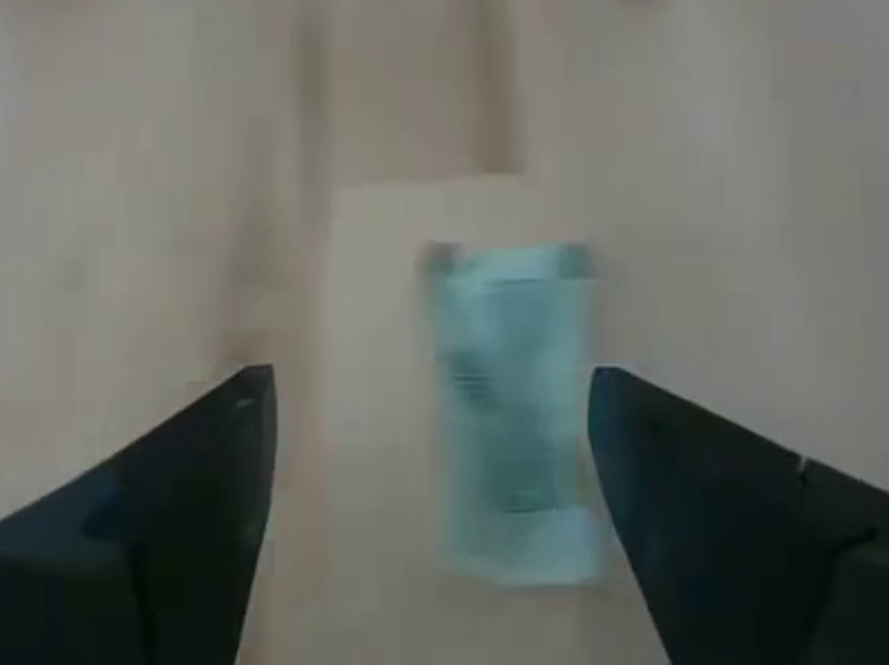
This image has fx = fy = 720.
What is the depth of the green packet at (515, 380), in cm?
13.3
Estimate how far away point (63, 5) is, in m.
0.188
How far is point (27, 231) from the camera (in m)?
0.164
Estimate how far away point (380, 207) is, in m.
0.153
